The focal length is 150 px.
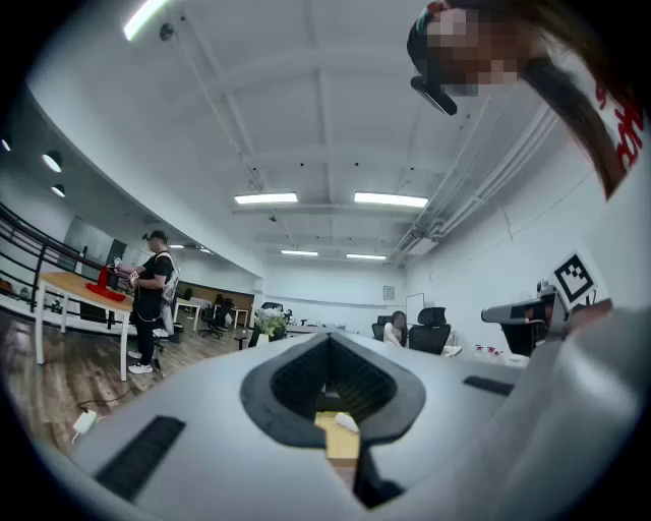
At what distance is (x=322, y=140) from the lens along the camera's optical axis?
2176 mm

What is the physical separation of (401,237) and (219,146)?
5073 mm

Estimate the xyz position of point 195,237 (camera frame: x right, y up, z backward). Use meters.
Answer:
(-2.821, 0.488, -2.724)

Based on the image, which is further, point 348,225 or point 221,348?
point 348,225

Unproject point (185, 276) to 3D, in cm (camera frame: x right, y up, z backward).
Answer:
(-612.8, -70.9, -530.5)

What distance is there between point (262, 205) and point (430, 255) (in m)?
4.801

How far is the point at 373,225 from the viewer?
402.8 centimetres

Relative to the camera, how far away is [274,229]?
465.7 centimetres

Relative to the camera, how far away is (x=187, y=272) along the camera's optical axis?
5.362 m

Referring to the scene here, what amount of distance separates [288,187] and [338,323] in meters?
4.475

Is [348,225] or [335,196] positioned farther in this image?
[348,225]

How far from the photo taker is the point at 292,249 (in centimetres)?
513.7

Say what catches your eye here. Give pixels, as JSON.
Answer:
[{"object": "person", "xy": [152, 300]}]

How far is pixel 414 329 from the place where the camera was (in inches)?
48.88

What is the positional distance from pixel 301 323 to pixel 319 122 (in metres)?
5.257

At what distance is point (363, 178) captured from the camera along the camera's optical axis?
2782 mm

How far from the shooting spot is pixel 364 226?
4117 millimetres

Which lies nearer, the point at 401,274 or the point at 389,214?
the point at 389,214
